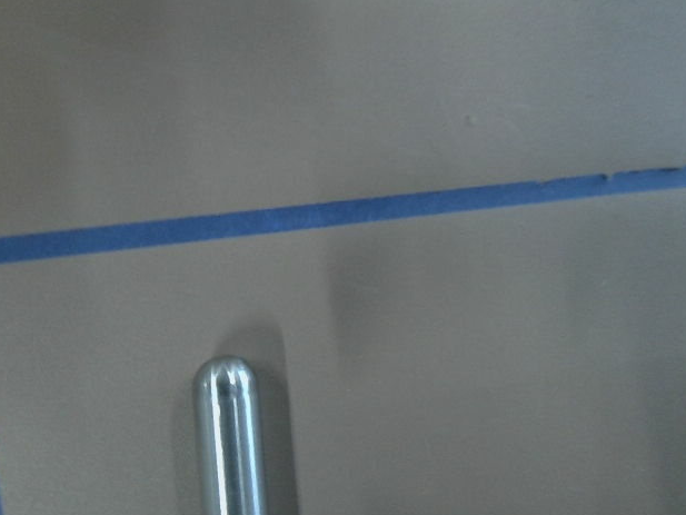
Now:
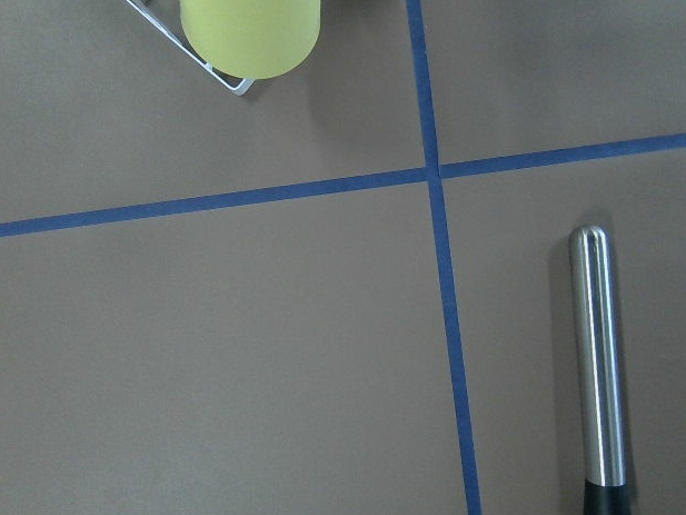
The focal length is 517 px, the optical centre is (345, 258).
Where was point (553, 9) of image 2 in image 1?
out of view
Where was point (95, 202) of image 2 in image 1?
out of view
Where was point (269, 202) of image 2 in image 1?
out of view
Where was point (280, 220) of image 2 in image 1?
out of view
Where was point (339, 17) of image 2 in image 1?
out of view
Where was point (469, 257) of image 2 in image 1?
[23, 412]
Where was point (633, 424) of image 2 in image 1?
out of view
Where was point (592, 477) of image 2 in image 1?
out of view
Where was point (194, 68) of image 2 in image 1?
out of view
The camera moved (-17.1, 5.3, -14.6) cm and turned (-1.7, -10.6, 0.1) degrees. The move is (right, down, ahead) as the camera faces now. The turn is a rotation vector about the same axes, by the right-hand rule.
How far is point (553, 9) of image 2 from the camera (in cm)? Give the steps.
Same point in image 1: out of view, so can't triangulate
Depth ≈ 35.2 cm
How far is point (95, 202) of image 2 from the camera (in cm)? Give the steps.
Same point in image 1: out of view, so can't triangulate
Depth ≈ 37.2 cm
